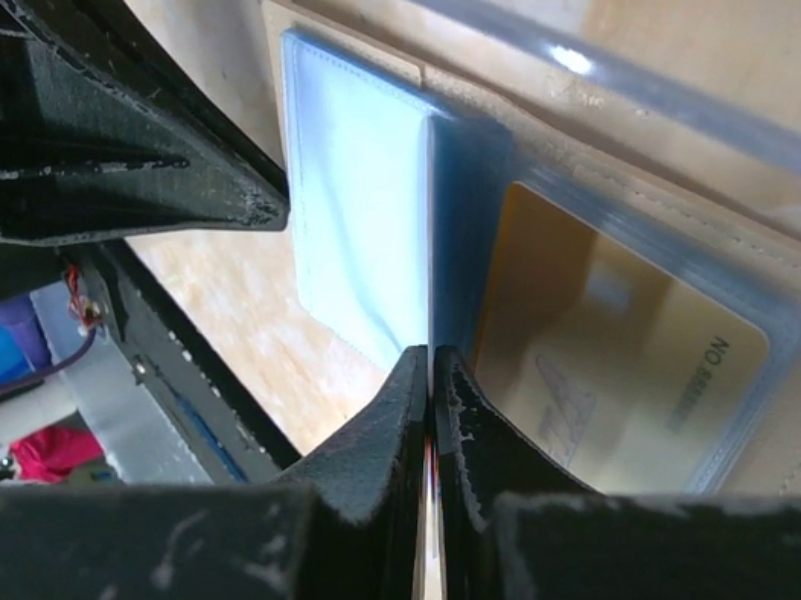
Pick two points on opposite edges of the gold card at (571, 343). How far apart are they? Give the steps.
Actual size: about 6.1 cm
Edge pixels: (486, 292), (720, 433)
Apparent size = sqrt((720 - 486)^2 + (433 - 292)^2) = 273 px
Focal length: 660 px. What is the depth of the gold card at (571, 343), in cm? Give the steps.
Depth = focal length * actual size / apparent size = 660 * 6.1 / 273 = 14.7 cm
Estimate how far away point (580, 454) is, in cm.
15.7
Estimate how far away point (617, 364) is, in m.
0.136
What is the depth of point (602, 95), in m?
0.116
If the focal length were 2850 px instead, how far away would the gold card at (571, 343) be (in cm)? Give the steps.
Depth = focal length * actual size / apparent size = 2850 * 6.1 / 273 = 63.7 cm
